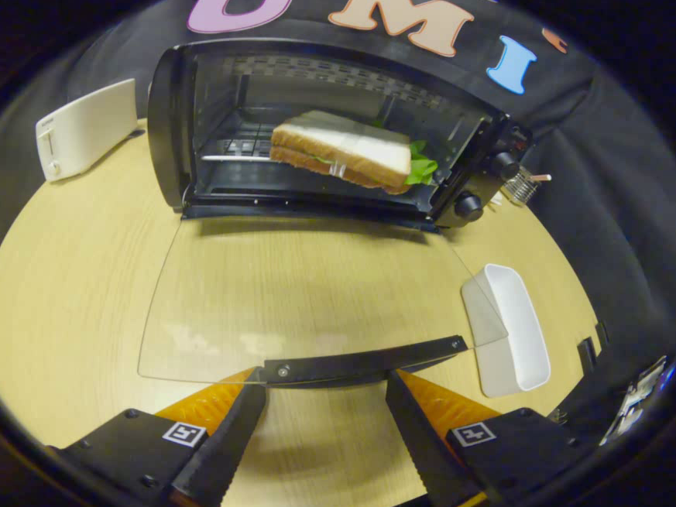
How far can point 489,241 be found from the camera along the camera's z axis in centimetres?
35.3

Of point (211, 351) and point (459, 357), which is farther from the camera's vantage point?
point (459, 357)

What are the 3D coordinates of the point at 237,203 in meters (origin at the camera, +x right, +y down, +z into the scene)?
(-0.090, -0.053, 0.213)

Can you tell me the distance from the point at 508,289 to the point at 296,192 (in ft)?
0.84

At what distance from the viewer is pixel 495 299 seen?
19.8 cm

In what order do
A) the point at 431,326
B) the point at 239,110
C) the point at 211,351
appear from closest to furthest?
the point at 211,351 → the point at 431,326 → the point at 239,110

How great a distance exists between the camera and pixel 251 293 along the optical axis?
18.7 cm

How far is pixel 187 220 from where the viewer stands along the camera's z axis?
220mm

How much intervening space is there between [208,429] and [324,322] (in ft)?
0.42

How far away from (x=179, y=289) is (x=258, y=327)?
7.4 centimetres

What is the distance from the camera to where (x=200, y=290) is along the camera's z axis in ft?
0.57

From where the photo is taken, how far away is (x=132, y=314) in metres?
0.14

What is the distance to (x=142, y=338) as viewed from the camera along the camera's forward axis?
13.3 centimetres

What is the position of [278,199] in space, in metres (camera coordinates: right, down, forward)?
(-0.054, -0.058, 0.225)

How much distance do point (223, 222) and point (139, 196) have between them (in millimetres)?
126

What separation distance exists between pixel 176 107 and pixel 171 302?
0.552 feet

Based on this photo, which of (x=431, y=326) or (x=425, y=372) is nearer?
(x=425, y=372)

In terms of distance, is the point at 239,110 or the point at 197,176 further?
the point at 239,110

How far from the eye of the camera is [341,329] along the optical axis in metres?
0.18

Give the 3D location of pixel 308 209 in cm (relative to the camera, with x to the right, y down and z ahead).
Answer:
(-2.8, -4.8, 23.6)

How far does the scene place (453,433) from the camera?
0.06 meters

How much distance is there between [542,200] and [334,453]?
1.16 metres

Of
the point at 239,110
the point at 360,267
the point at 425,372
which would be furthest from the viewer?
the point at 239,110
